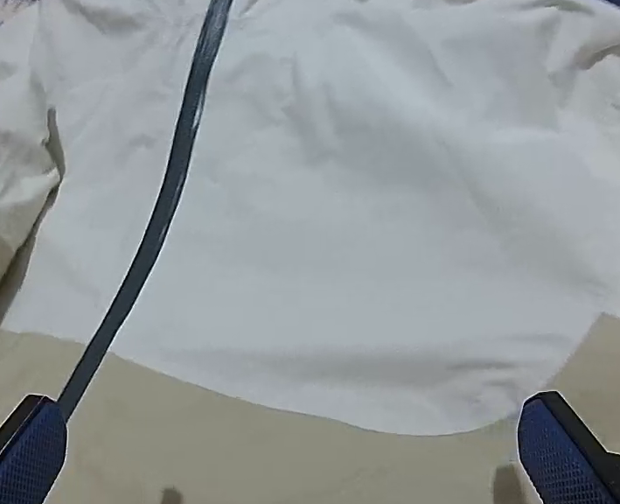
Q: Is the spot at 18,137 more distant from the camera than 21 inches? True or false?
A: False
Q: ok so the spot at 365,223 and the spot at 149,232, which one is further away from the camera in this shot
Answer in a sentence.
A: The spot at 149,232 sits farther back.
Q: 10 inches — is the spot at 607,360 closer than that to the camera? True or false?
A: True
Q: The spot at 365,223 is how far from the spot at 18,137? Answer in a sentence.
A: The distance is about 9.3 inches.
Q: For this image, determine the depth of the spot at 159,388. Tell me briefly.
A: Looks like 7.9 inches.
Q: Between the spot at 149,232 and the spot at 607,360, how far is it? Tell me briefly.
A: Around 8.0 inches.
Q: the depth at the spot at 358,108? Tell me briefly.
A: Roughly 9.0 inches from the viewpoint.
